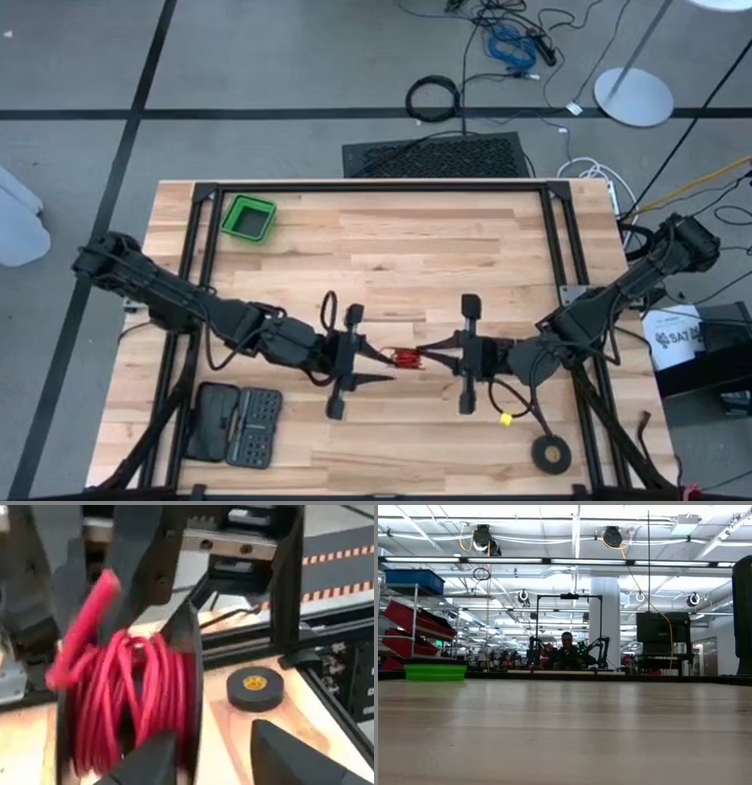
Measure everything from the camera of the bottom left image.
### Looking at this photo, what's the depth of the coil at (125, 696)? Answer in a sentence.
The distance from the camera to the coil at (125, 696) comes out to 110 millimeters.

### What distance separates the spot at pixel (325, 539) from the camera? Answer in a sentence.
The z-distance from the camera to the spot at pixel (325, 539) is 3044 millimeters.

### How far away from the viewer does the tape roll at (256, 687) sit? Tell me briefly.
The tape roll at (256, 687) sits 531 millimeters from the camera.

### In terms of depth, which comes first from the camera: the spot at pixel (166, 686) or the spot at pixel (174, 563)? Answer in a sentence.
Of the spot at pixel (166, 686) and the spot at pixel (174, 563), the camera is closer to the spot at pixel (166, 686).

### How far back from the lens is the spot at pixel (339, 654)? Answer in a sentence.
The camera is separated from the spot at pixel (339, 654) by 649 millimeters.

